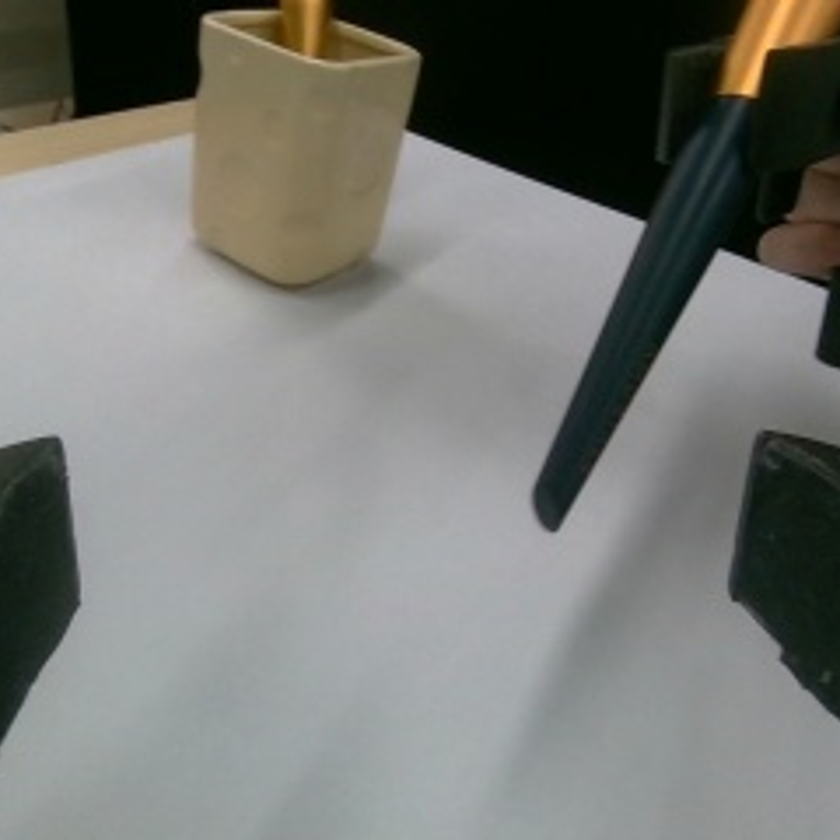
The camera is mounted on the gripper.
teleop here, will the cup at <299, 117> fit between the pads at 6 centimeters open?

No.

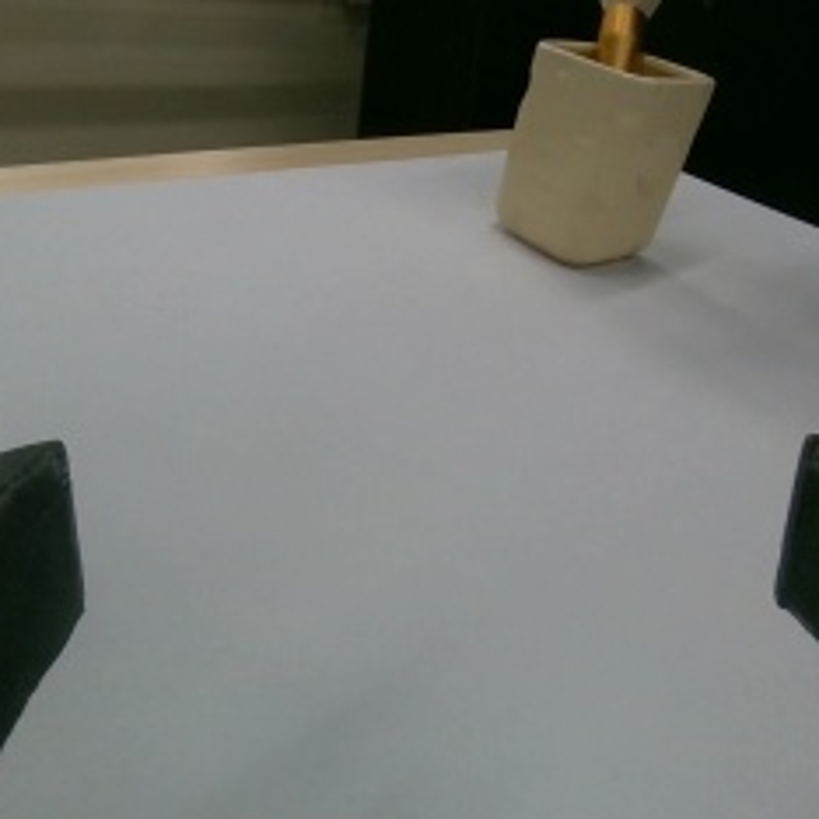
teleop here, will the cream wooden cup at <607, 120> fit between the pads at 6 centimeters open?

No.

